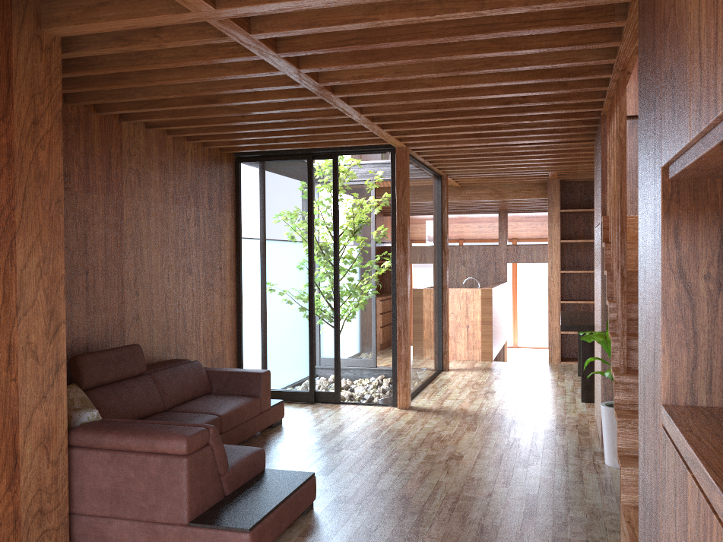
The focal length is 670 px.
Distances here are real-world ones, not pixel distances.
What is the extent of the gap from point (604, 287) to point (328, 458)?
2.20 m

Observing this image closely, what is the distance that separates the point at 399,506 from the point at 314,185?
11.1 ft

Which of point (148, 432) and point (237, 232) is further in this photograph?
point (237, 232)

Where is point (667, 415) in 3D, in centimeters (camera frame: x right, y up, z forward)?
(78, -37, 169)

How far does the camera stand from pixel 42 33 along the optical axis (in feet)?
9.50

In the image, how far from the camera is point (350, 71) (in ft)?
12.1

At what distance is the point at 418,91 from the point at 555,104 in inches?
38.9

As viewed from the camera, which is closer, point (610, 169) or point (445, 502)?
point (445, 502)

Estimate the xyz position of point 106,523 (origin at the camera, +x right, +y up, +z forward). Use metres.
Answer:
(-1.13, -1.12, 3.03)

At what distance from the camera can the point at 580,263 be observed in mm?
8604

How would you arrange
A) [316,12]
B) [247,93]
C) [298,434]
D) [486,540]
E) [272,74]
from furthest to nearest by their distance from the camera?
[298,434], [247,93], [272,74], [486,540], [316,12]

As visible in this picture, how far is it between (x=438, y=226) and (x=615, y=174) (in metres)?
3.95

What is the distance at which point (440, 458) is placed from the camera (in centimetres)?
442

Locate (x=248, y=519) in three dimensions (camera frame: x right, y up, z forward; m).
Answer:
(-0.49, -1.08, 2.95)

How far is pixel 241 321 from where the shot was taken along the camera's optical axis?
20.9 ft

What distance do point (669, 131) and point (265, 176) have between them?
16.2 ft

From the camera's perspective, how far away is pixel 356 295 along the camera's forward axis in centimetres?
699

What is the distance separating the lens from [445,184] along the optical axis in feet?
25.9

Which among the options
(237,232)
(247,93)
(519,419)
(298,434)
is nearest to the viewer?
(247,93)

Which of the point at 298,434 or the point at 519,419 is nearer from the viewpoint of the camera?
the point at 298,434

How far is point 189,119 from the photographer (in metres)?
4.92

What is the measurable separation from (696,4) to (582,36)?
187 centimetres

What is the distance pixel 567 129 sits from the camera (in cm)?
524
